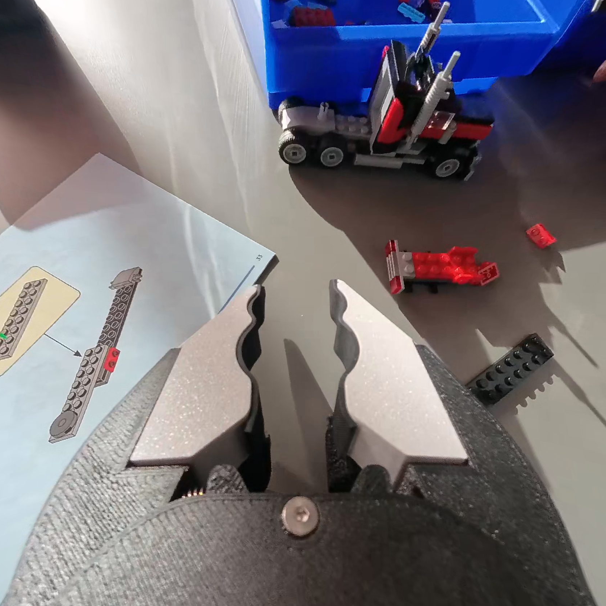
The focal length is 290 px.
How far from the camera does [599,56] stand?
0.27m

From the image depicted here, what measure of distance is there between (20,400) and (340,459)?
14.9cm

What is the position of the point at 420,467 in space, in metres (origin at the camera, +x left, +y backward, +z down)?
(-0.025, -0.060, 0.035)

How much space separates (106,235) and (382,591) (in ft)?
0.63

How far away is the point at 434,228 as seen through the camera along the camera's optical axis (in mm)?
200

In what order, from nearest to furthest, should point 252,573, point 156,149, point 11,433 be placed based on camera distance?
point 252,573
point 11,433
point 156,149

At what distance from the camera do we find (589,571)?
0.444ft

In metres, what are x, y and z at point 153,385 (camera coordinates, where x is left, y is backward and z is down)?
(0.041, -0.079, 0.023)

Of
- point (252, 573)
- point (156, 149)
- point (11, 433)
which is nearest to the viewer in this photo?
point (252, 573)

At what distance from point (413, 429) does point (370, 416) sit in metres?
0.01

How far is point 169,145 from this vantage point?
194mm

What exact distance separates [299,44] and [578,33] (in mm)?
236

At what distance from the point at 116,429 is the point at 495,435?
0.291 ft

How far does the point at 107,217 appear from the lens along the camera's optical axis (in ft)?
0.56

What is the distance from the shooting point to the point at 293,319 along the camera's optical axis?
162 mm

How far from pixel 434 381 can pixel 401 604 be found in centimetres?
5.2

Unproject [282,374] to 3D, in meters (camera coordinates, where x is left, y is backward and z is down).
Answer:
(0.010, -0.150, 0.039)

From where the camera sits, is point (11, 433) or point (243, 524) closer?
point (243, 524)

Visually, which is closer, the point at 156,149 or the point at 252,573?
the point at 252,573

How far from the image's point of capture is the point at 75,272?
0.15 m

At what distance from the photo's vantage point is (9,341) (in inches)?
5.38

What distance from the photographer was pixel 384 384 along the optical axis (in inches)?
3.14

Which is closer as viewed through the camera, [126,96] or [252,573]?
[252,573]
